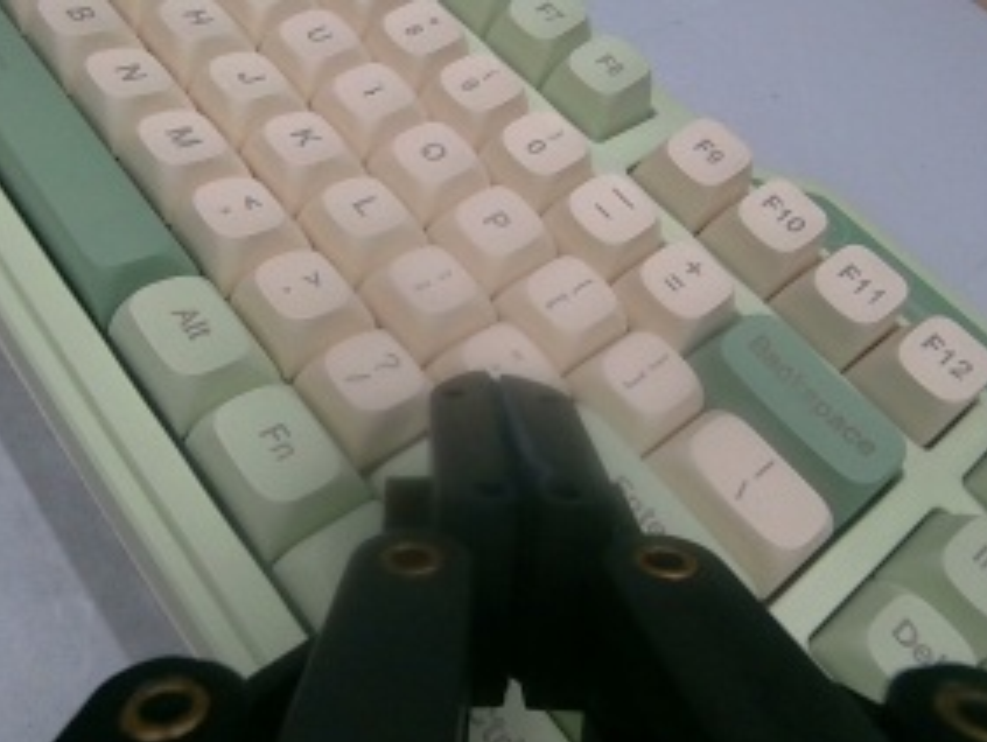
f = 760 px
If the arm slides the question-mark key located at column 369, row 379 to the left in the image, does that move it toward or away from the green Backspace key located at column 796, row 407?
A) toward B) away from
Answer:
B
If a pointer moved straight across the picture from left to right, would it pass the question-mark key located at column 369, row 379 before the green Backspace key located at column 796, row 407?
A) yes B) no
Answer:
A
